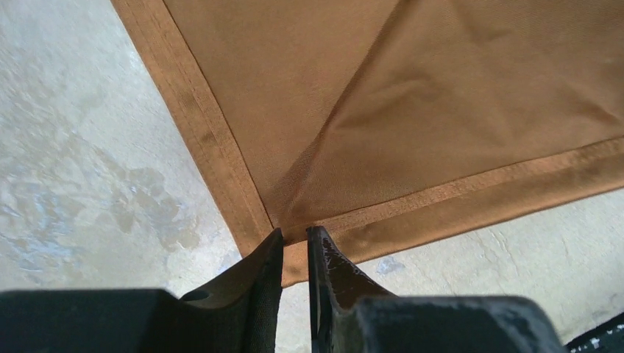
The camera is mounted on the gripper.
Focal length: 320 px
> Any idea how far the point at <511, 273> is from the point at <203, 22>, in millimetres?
237 mm
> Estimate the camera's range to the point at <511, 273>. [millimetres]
214 mm
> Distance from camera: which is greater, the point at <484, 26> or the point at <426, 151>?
The point at <426, 151>
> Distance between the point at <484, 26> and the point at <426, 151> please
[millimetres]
60 mm
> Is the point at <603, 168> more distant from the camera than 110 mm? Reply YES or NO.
YES
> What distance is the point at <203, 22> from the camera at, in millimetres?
131 mm
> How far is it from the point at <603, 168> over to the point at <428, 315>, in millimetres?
193 mm
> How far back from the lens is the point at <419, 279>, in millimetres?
213 mm
